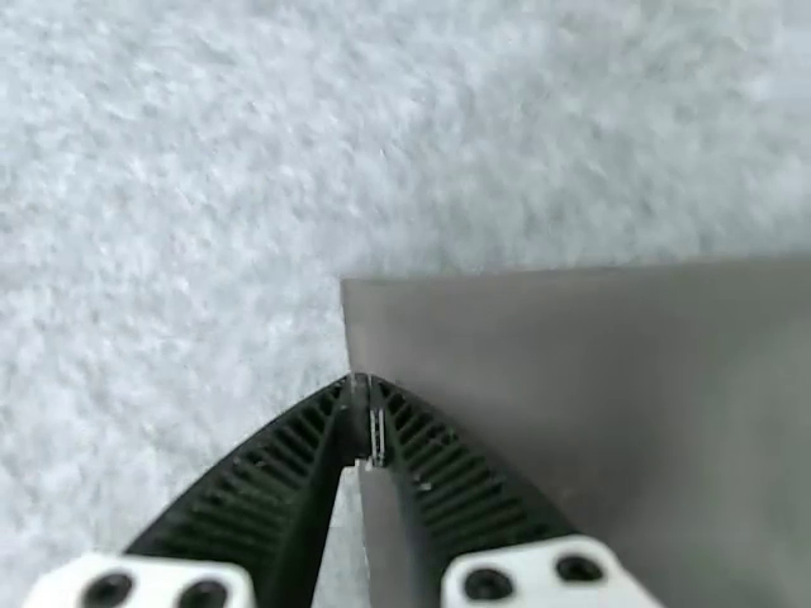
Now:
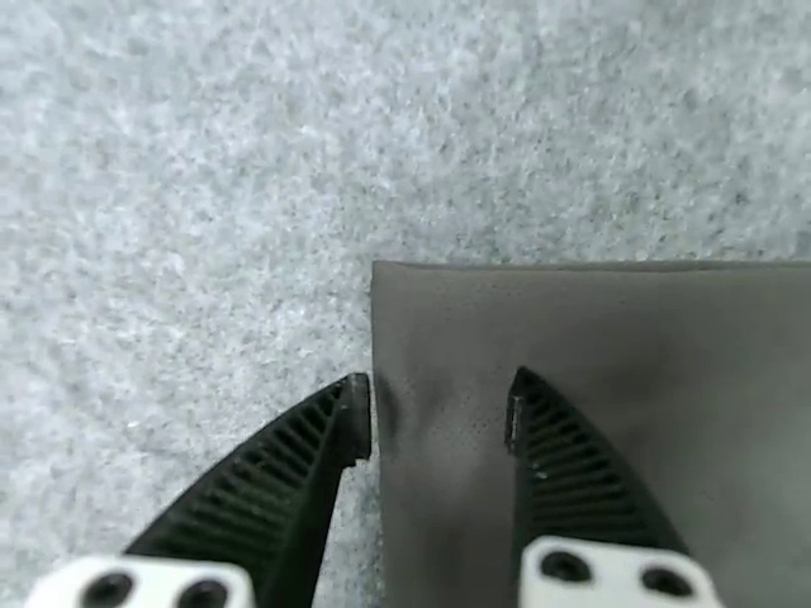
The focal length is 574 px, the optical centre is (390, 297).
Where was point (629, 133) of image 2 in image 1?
[551, 161]
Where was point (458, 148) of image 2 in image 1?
[412, 180]
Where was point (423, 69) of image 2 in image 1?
[379, 117]
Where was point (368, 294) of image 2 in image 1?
[342, 306]
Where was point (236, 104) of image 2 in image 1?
[229, 152]
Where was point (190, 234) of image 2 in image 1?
[194, 260]
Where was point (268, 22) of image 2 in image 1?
[254, 87]
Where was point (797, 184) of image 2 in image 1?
[694, 197]
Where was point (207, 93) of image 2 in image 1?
[206, 144]
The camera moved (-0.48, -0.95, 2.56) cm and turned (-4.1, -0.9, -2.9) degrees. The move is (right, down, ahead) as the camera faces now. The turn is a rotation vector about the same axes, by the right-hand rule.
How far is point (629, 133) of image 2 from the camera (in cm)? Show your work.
Same point in image 1: (551, 161)
Lens distortion: small
Without the rotation = (551, 161) rotated by (4.1, 0.9, 2.9) degrees = (572, 125)
Disparity in x = 572 - 629 = -57 px
Pixels from centre = 572 - 390 = 182 px
Depth = (focal length * move right - pixels from centre * move ahead) / disparity = (574 * (-0.48) - 182 * 2.56) / (-57) = (-275.52 - 465.92) / (-57) = -741.44 / (-57) = 13.0 cm
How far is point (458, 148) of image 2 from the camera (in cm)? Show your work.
Same point in image 1: (412, 180)
Lens distortion: small
Without the rotation = (412, 180) rotated by (4.1, 0.9, 2.9) degrees = (429, 138)
Disparity in x = 429 - 458 = -29 px
Pixels from centre = 429 - 390 = 39 px
Depth = (focal length * move right - pixels from centre * move ahead) / disparity = (574 * (-0.48) - 39 * 2.56) / (-29) = (-275.52 - 99.84) / (-29) = -375.36 / (-29) = 12.9 cm
